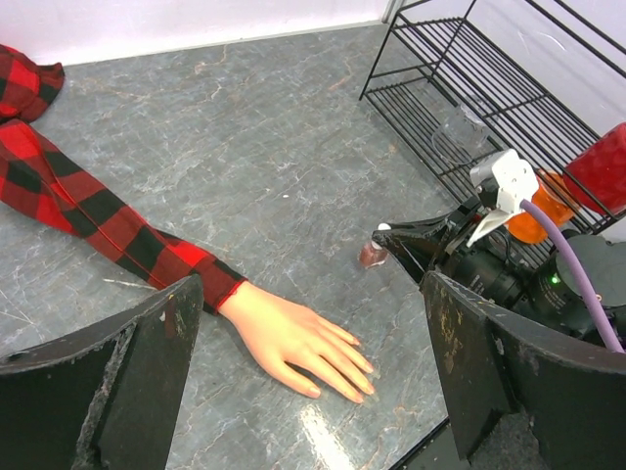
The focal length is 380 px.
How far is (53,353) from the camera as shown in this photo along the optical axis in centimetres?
7.7

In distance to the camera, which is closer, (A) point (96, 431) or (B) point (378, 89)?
(A) point (96, 431)

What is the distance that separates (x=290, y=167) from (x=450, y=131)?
29.6cm

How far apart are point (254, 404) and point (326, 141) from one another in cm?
41.5

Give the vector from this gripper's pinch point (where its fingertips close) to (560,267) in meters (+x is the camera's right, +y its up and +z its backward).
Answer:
(0.175, -0.004, -0.123)

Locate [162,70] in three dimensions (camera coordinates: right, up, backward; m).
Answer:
(-0.257, 0.274, -0.628)

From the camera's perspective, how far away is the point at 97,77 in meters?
0.583

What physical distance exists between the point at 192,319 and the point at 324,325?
0.323 meters

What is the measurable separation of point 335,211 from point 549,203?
1.011 ft

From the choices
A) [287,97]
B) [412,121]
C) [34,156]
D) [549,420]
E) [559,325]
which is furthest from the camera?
[412,121]

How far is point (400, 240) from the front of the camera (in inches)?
16.16

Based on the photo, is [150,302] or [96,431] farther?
[150,302]

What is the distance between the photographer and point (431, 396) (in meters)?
0.453

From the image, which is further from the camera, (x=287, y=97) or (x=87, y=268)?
(x=287, y=97)

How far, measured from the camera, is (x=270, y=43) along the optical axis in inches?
29.15

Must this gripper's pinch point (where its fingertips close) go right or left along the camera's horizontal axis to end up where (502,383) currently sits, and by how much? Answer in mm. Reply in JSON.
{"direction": "right", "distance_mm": 44}

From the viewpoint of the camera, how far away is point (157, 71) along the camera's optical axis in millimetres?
622

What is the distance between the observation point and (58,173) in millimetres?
427

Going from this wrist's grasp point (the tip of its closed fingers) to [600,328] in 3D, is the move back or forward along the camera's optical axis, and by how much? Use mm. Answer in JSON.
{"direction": "forward", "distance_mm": 111}

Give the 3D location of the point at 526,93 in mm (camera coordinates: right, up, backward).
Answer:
(406, 278, -740)

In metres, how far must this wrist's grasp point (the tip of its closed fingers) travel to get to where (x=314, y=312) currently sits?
0.310

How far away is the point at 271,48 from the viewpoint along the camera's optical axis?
734mm

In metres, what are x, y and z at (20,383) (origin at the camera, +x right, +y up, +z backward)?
(-0.044, -0.022, -0.056)

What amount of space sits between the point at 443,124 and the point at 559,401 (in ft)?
2.179

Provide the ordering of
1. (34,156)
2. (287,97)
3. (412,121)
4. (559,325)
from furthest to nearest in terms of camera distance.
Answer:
(412,121)
(287,97)
(34,156)
(559,325)

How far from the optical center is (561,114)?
2.237 ft

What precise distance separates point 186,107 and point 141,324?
0.570 metres
